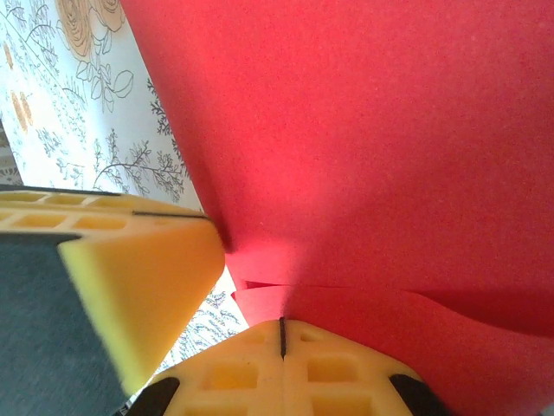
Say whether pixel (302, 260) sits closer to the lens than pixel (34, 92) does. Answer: yes
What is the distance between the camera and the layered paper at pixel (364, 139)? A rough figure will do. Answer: ~2 in
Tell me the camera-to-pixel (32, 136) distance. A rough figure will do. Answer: ~11 in
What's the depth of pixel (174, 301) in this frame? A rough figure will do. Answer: ~3 in
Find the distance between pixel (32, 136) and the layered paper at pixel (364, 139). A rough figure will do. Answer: ~13 in
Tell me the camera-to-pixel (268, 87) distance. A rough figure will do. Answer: ~3 in
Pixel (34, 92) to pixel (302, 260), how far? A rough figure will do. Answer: ~10 in
